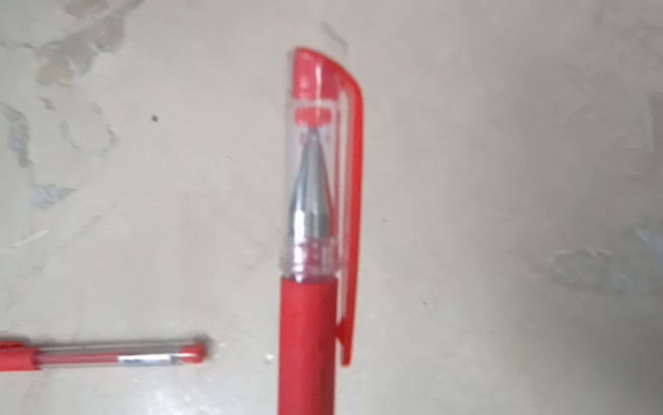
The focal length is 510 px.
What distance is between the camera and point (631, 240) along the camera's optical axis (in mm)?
182

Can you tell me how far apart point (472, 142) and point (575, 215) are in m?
0.044

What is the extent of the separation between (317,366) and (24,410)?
0.709 ft

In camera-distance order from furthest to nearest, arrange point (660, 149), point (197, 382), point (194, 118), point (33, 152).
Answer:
point (33, 152)
point (194, 118)
point (197, 382)
point (660, 149)

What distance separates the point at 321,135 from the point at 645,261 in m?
0.144

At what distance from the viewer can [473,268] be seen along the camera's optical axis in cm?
19.4

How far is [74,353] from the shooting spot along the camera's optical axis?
229mm

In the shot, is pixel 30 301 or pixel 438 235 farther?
pixel 30 301

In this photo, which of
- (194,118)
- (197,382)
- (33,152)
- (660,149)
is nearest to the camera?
(660,149)

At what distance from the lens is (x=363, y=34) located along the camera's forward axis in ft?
0.733

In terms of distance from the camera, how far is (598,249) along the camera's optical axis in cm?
18.4

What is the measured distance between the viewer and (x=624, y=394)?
0.174 m

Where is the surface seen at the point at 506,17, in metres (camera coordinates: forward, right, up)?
(0.208, 0.068, 0.070)

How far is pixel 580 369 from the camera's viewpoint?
0.179 m

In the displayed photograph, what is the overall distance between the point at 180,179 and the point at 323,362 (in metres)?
0.168

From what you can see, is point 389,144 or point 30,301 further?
point 30,301

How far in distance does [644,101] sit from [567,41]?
0.110 feet

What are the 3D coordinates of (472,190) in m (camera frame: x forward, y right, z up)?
(0.199, 0.052, 0.006)

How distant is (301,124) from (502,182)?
0.128 meters

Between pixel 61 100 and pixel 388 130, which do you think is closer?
pixel 388 130

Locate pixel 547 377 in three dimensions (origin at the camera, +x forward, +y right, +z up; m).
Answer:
(0.181, 0.073, -0.054)

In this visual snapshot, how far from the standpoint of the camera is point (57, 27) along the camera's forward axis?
0.901 feet

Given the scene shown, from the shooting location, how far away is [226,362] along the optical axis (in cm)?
21.3
